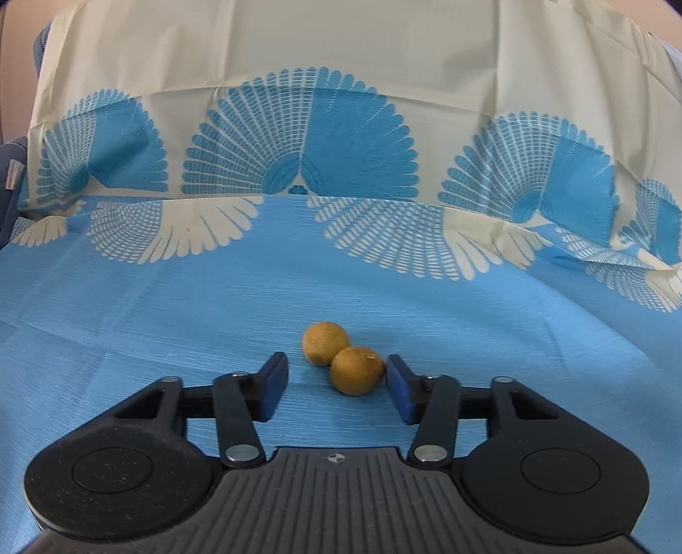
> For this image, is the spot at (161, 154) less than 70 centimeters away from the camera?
Yes
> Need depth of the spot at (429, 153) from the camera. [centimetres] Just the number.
32.2
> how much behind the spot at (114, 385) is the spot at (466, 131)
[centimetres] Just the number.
15.7
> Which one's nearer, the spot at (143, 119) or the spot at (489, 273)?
spot at (489, 273)
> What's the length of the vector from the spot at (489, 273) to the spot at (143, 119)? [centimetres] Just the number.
41.4
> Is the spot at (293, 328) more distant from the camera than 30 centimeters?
No
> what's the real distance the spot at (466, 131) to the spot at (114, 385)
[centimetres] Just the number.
39.7
